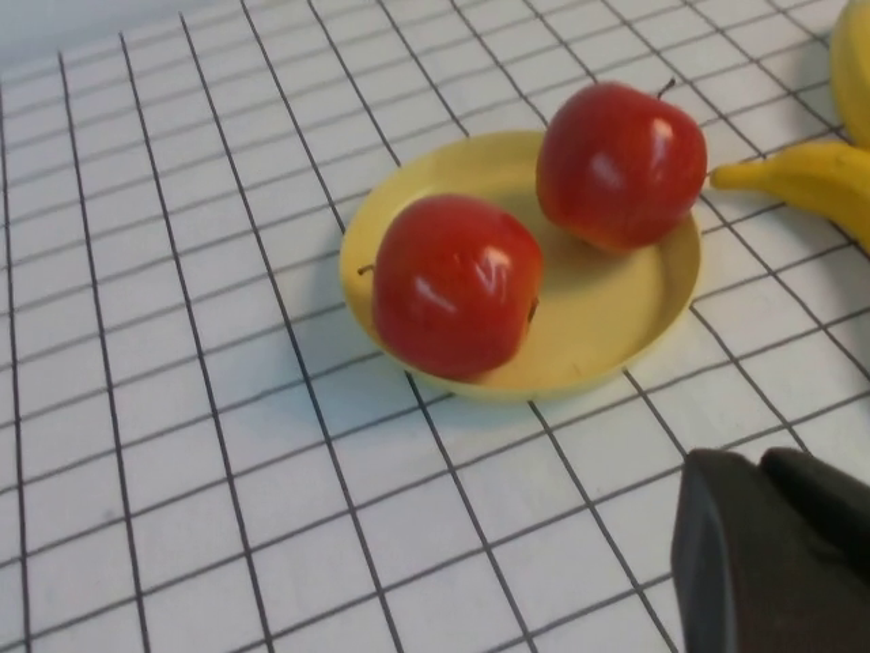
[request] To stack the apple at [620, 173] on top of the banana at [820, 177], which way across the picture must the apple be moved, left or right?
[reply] right
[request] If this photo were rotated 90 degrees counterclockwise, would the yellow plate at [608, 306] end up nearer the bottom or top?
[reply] top
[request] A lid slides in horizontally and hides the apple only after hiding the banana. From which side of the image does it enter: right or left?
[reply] right
